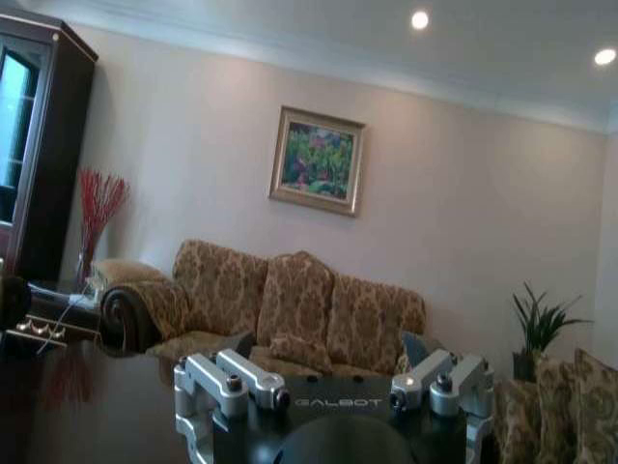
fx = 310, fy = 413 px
Question: From where this photo was taken, how far away is the spot at (442, 229)?
Answer: Around 2.86 metres

Question: what depth is the spot at (576, 99) at
Answer: Around 2.89 metres

Question: Let me know whether the spot at (173, 164) is farther from the camera than 1.2 metres. Answer yes or no.
Answer: Yes

Question: Camera-to-spot at (448, 46) range?
Answer: Around 2.69 metres

Question: How far apart, point to point, are the spot at (401, 156) and the spot at (603, 294)?
Answer: Around 1.99 metres

